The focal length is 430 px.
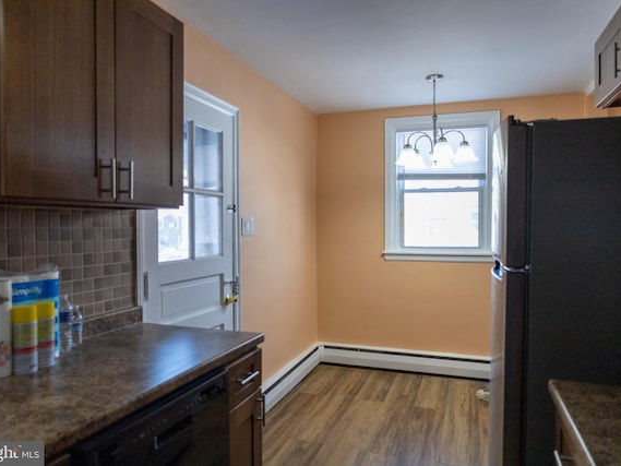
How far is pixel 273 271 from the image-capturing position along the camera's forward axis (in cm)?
322

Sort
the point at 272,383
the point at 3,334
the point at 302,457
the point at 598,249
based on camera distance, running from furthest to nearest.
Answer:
the point at 272,383, the point at 302,457, the point at 598,249, the point at 3,334

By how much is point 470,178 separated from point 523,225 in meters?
2.24

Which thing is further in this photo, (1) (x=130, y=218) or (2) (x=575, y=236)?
(1) (x=130, y=218)

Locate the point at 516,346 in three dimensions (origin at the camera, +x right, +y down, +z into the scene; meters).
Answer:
(0.77, 0.42, 1.58)

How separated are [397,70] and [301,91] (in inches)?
32.1

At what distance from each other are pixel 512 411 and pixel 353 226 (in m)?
2.55

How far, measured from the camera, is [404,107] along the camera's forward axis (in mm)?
3820

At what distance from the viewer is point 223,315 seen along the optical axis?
257cm

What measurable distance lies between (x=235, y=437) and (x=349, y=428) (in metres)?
1.48

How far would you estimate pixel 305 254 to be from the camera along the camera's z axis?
3.88 metres

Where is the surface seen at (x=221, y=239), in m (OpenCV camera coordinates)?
(-0.53, 0.04, 2.55)

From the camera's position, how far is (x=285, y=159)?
3.44 meters

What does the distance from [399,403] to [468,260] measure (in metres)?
1.33

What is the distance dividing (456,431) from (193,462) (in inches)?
79.7

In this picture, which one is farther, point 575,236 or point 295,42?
point 295,42

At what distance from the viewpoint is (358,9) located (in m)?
2.07

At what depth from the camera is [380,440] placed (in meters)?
2.63

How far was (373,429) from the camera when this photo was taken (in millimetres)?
2771

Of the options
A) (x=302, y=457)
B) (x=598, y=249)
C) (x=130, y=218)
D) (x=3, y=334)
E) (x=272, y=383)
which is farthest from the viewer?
(x=272, y=383)

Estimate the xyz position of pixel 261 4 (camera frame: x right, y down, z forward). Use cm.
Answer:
(-23, -108, 204)

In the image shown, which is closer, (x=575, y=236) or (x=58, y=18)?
(x=58, y=18)

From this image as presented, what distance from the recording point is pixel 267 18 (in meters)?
2.17
